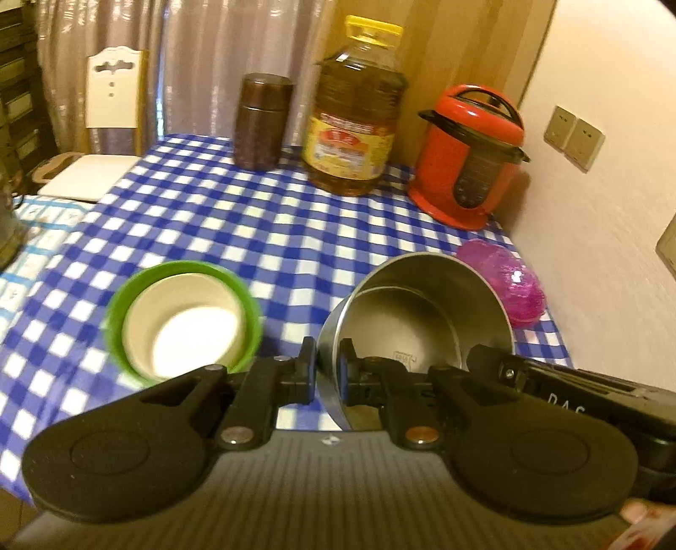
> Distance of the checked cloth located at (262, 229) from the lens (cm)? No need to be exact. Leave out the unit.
50
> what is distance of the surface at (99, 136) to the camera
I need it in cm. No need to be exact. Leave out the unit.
140
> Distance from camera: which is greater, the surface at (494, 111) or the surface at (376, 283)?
surface at (494, 111)
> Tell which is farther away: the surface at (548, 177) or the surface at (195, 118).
surface at (195, 118)
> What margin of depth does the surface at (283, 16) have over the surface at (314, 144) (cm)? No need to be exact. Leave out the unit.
53
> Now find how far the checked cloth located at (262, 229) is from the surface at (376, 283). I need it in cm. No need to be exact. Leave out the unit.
35
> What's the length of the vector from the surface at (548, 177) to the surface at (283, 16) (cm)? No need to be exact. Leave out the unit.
131
